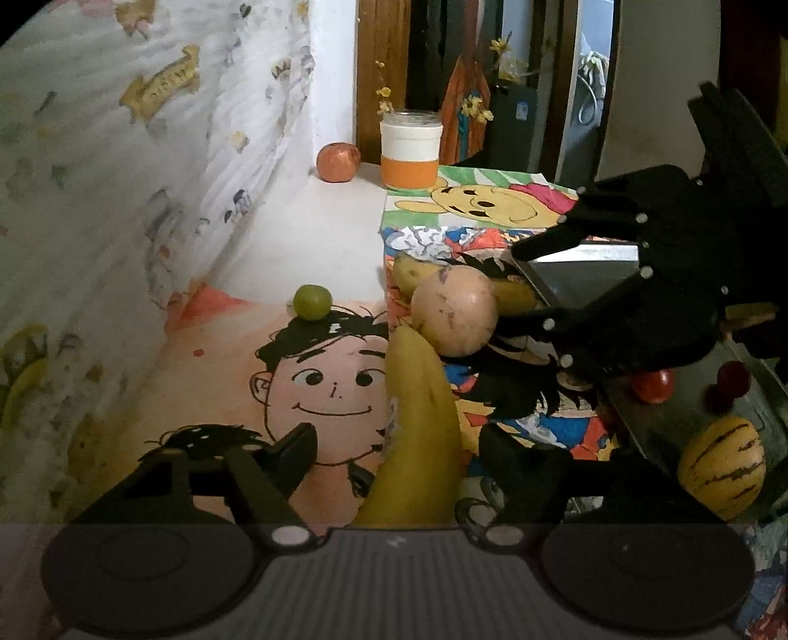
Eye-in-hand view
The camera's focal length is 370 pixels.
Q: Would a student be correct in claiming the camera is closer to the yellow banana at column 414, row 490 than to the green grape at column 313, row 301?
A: Yes
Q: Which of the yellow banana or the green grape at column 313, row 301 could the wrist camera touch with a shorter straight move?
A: The yellow banana
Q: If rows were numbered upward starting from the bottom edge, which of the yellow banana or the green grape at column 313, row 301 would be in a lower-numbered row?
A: The yellow banana
